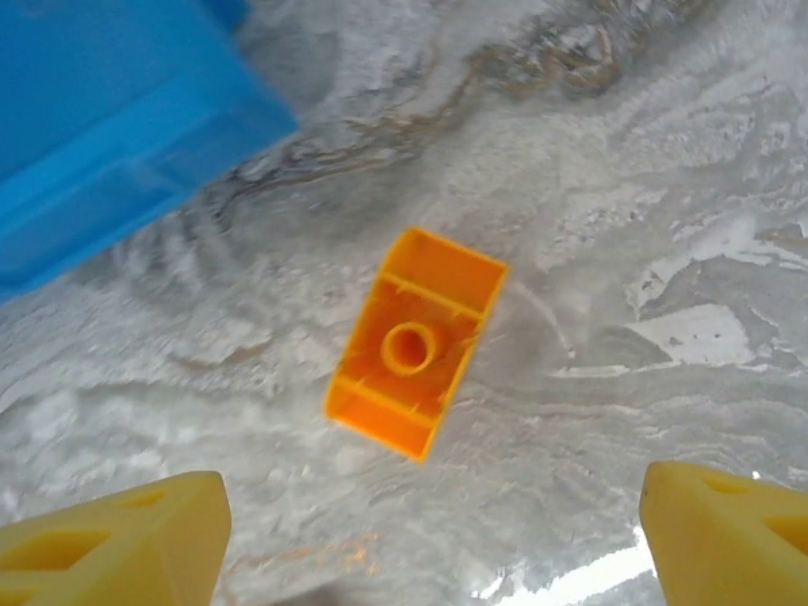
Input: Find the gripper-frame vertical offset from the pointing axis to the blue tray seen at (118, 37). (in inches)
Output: 2.9 inches up relative to the gripper axis.
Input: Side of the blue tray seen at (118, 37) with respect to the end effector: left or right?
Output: Easy: left.
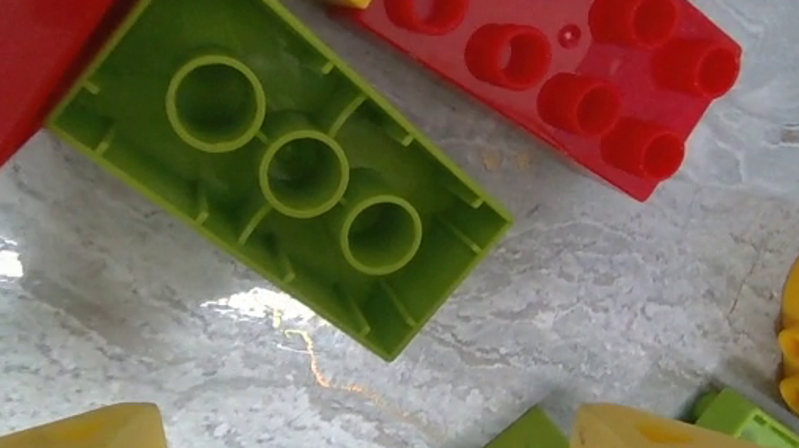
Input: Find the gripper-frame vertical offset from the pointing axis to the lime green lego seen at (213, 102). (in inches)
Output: 1.8 inches up relative to the gripper axis.
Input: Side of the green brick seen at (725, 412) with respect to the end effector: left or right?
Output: Easy: right.
